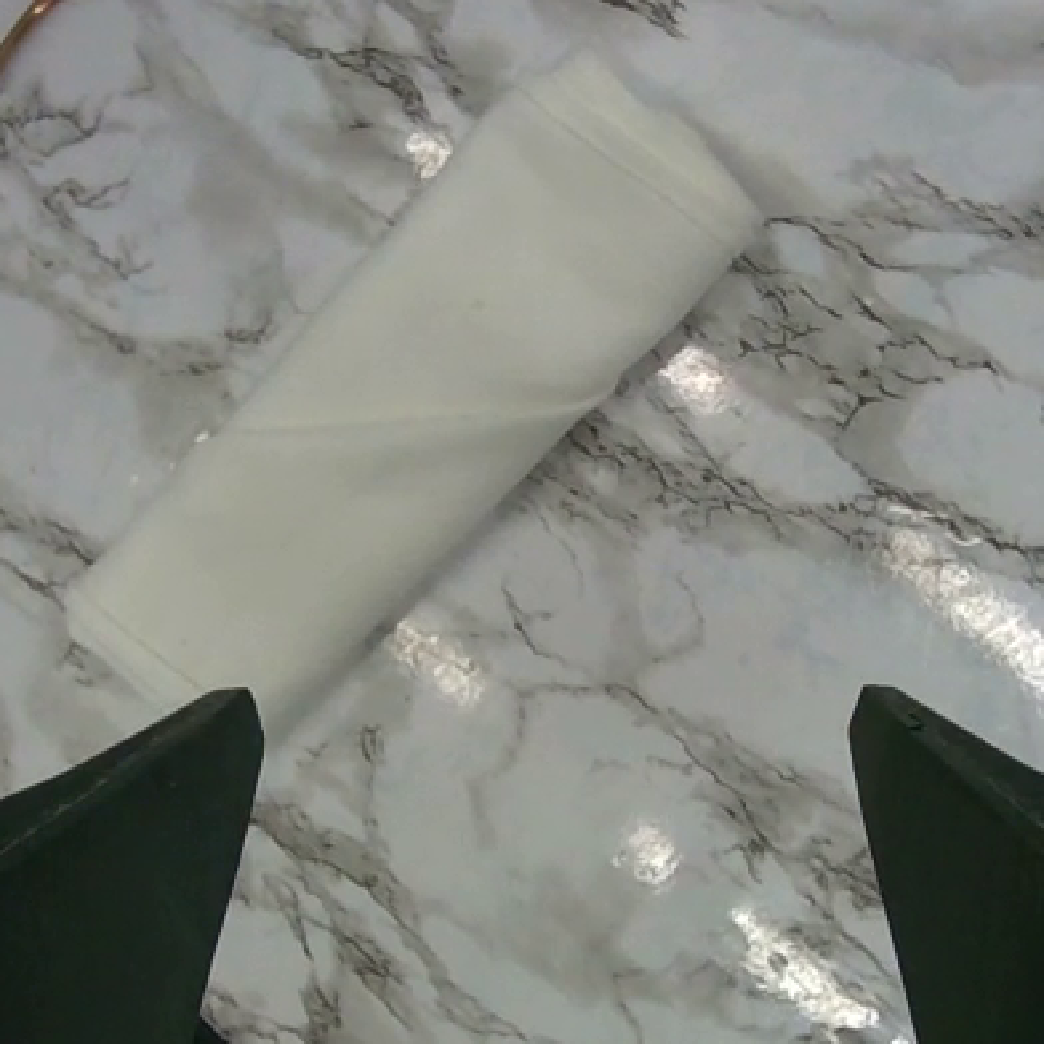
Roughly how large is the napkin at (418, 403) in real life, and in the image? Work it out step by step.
Real span ≈ 25.3 cm
Opposite edges: (155, 701), (670, 118)
Apparent span = √((670 - 155)² + (701 - 118)²) = 778 px
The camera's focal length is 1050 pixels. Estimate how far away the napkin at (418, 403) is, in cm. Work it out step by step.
Distance from the camera = focal length · real span / apparent span = 1050 · 25.3 / 778 = 34.1 cm
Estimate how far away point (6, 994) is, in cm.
8.6
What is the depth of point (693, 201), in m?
0.313
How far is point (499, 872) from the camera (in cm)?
36.1
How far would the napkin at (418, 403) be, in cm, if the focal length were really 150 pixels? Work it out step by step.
Distance from the camera = focal length · real span / apparent span = 150 · 25.3 / 778 = 4.9 cm
